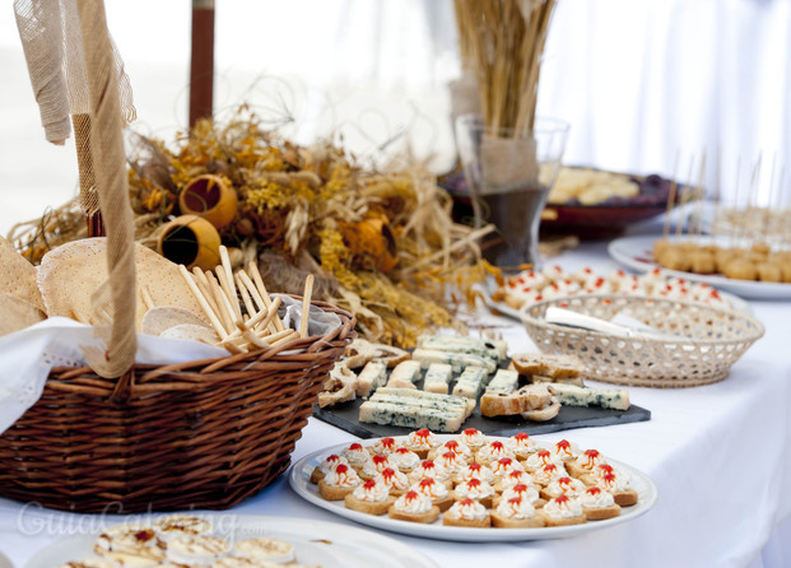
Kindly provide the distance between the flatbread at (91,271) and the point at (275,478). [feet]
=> 0.8
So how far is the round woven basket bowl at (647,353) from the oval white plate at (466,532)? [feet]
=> 1.7
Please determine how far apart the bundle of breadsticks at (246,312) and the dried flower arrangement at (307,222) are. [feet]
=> 1.3
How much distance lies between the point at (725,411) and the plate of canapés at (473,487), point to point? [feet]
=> 1.5
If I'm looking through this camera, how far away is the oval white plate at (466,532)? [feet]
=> 3.7
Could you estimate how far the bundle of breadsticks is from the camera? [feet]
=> 4.4
